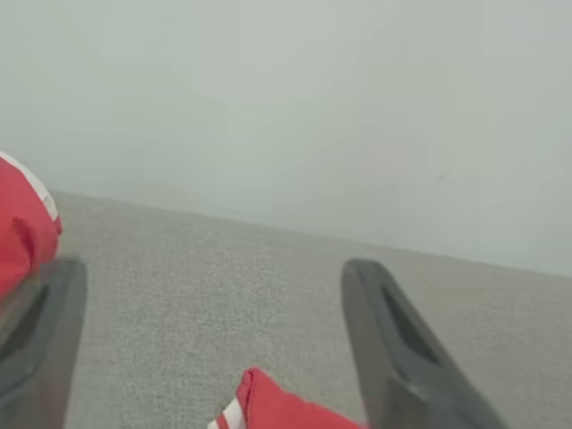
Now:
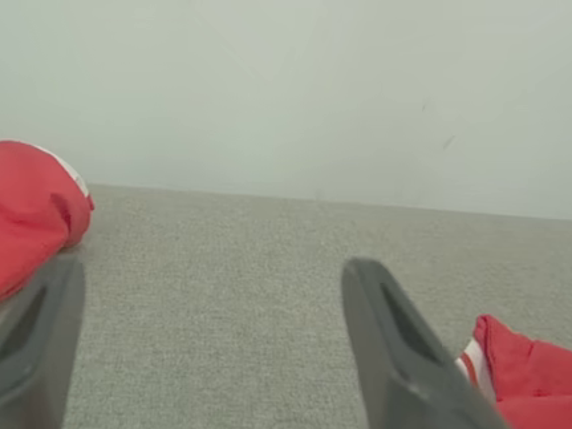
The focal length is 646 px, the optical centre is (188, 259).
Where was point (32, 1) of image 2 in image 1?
out of view
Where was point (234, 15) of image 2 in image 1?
[234, 21]
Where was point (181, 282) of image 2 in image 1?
[156, 332]
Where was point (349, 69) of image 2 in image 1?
[350, 92]
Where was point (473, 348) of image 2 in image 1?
out of view
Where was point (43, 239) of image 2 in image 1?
out of view
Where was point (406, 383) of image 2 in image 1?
on the gripper
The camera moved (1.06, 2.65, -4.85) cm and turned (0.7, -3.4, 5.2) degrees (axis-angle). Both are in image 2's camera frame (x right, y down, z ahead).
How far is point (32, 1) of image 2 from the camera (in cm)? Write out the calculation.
Same point in image 1: out of view, so can't triangulate
Depth by eye: about 59.0 cm
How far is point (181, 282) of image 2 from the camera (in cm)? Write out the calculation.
Same point in image 1: (156, 332)
Lens distortion: small
Without the rotation = (156, 332) rotated by (-0.7, 3.4, -5.2) degrees = (201, 341)
Parallax in y = 341 - 282 = 59 px
Pixels from centre = 341 - 259 = 82 px
Depth = (focal length * move down - pixels from centre * move ahead) / parallax = (646 * 2.65 - 82 * (-4.85)) / 59 = (1711.9 - (-397.7)) / 59 = 2109.6 / 59 = 35.8 cm
